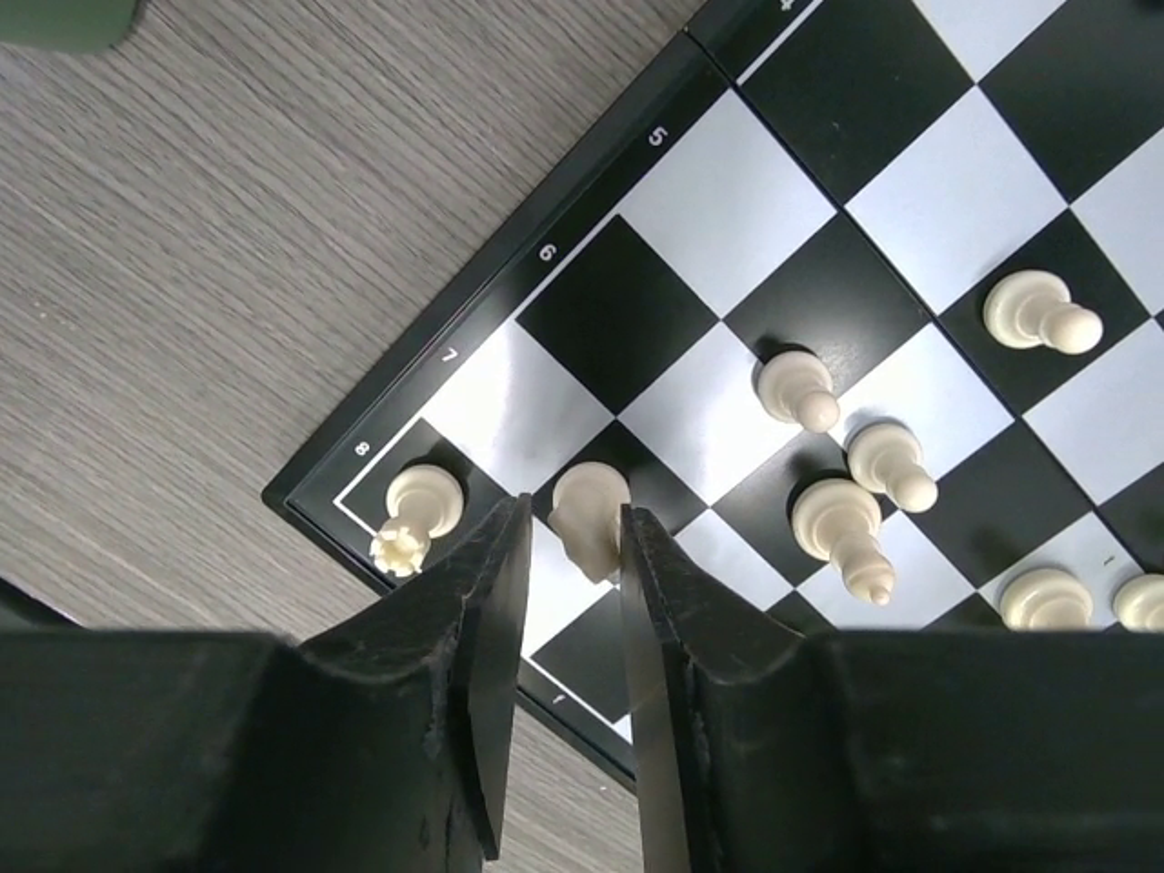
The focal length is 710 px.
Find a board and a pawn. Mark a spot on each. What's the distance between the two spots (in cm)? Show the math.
Board: at (822, 177), depth ~ 14.0 cm
Pawn: at (1028, 310), depth ~ 13.9 cm
Offset in the image plane ~ 4.8 cm
Depth offset = 14.0 - 13.9 = 0.1 cm
Straight-line distance = sqrt(offset in the image plane**2 + depth offset**2) = sqrt(4.8**2 + 0.1**2) = 4.8 cm
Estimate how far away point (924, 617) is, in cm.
17.6
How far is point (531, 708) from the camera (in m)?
0.192
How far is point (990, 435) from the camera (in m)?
0.158
